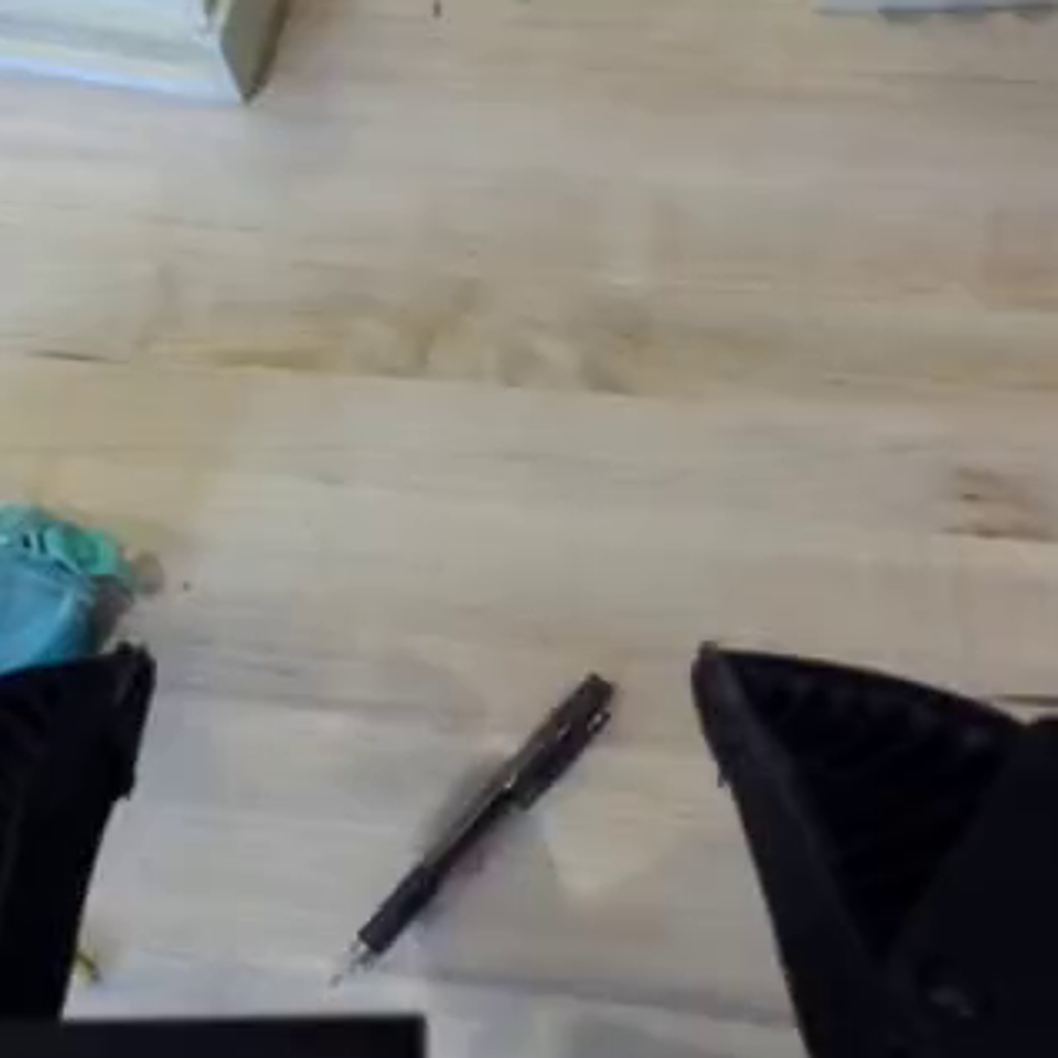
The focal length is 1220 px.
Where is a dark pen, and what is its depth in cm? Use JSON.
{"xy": [478, 819], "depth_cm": 44.7}
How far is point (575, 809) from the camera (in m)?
0.45
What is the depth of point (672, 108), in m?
0.51
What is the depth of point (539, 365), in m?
0.49
